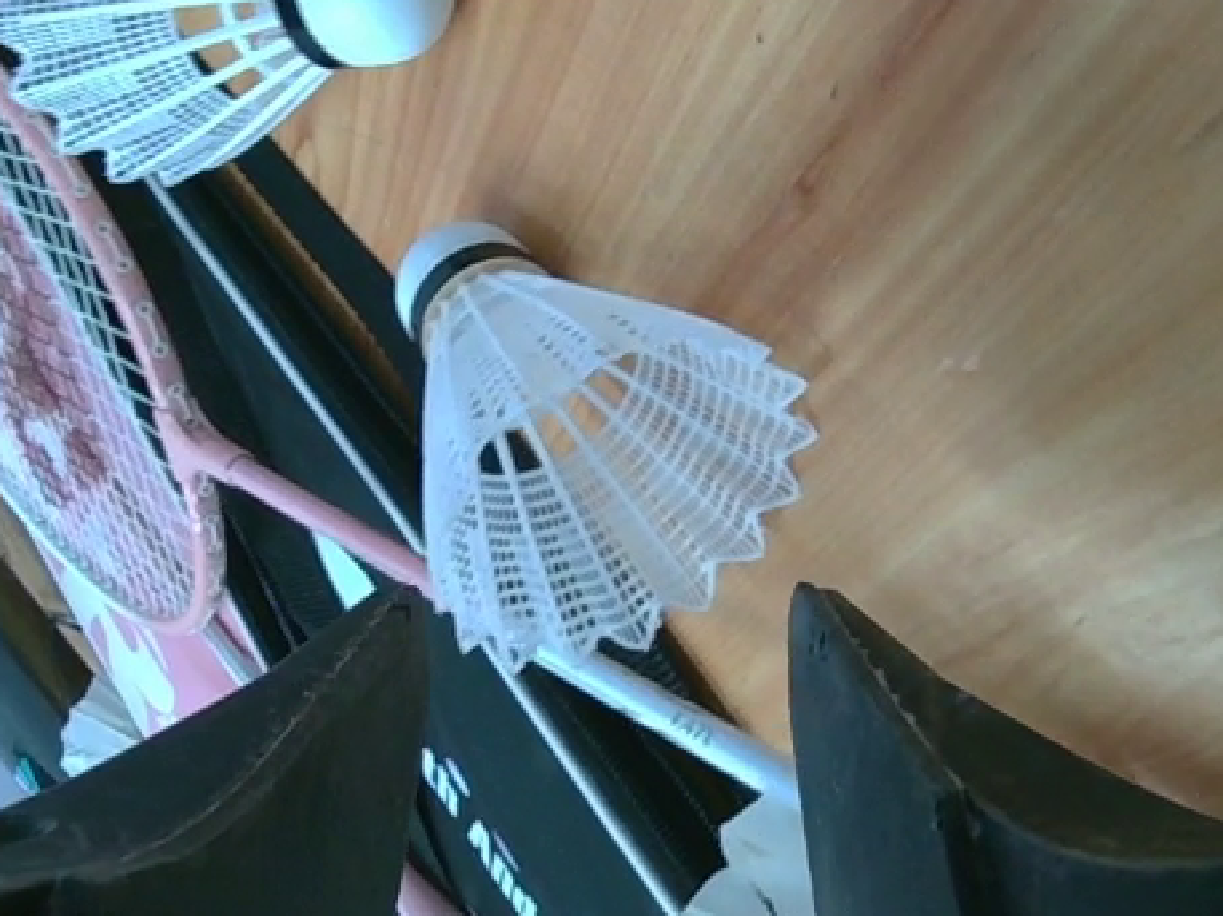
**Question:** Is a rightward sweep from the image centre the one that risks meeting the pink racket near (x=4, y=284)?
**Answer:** no

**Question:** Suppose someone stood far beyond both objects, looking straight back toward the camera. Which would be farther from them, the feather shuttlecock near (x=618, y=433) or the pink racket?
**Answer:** the feather shuttlecock

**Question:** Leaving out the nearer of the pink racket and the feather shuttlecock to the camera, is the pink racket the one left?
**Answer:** yes

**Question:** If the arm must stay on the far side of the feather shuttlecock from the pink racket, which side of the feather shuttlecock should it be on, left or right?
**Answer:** right

